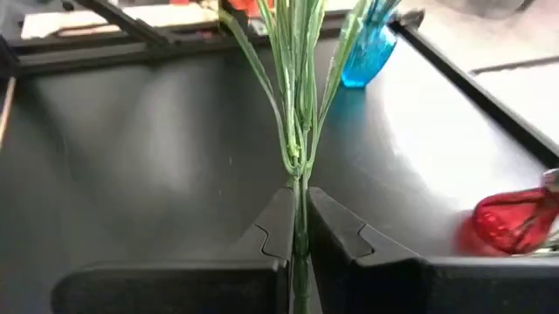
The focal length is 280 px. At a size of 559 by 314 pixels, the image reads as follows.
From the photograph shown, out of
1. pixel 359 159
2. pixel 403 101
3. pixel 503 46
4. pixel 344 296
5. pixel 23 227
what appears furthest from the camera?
pixel 503 46

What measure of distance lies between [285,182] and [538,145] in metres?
0.400

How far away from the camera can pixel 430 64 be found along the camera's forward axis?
562 millimetres

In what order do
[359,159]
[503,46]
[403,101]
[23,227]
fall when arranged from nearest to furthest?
[23,227]
[359,159]
[403,101]
[503,46]

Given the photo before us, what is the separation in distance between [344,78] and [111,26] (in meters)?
0.419

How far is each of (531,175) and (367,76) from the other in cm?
28.0

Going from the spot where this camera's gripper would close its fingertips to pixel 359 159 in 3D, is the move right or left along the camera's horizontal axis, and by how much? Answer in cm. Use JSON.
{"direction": "right", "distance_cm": 10.3}

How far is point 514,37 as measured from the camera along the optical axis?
239.1 centimetres

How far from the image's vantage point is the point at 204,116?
41.5 cm

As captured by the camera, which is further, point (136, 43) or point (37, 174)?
point (136, 43)

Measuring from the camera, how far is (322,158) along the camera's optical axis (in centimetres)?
38.8

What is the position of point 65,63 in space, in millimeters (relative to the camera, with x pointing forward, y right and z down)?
(442, -335, -143)

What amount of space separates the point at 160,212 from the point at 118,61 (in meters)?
0.299

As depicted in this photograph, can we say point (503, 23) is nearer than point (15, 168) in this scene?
No

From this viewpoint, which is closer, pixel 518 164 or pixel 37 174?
pixel 37 174

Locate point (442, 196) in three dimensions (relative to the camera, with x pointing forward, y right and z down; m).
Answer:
(0.370, 0.217, 0.056)

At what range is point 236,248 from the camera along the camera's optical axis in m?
0.063

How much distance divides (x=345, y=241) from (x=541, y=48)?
10.650 feet

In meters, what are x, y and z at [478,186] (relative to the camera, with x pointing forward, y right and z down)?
(0.386, 0.277, 0.044)

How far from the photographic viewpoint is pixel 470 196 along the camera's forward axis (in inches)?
14.74

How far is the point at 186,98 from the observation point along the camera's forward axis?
1.423 feet

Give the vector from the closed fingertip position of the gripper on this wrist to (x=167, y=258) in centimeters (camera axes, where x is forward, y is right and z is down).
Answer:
(17.9, -12.3, 8.9)

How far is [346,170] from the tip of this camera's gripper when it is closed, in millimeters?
283

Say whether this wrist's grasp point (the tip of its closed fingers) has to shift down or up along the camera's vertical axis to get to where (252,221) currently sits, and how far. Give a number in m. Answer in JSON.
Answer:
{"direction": "down", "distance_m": 0.058}

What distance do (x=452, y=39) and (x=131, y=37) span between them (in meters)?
2.531

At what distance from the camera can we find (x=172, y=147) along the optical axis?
37.5cm

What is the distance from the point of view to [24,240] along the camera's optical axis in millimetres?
285
